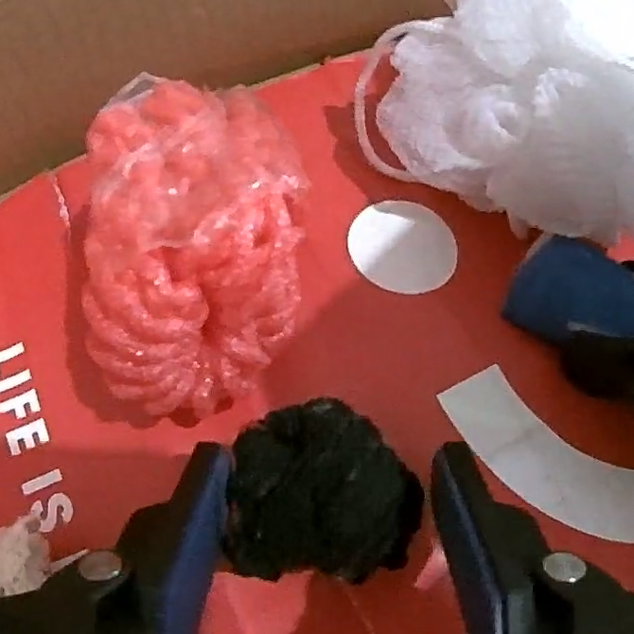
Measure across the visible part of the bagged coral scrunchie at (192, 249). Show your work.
Physical span: about 8.2 cm
Edges: (184, 424), (200, 90)
Span in pixels = sqrt((200 - 184)^2 + (424 - 90)^2) = 334 px
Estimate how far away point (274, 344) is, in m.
0.133
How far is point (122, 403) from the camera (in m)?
0.144
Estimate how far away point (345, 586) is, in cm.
12.5
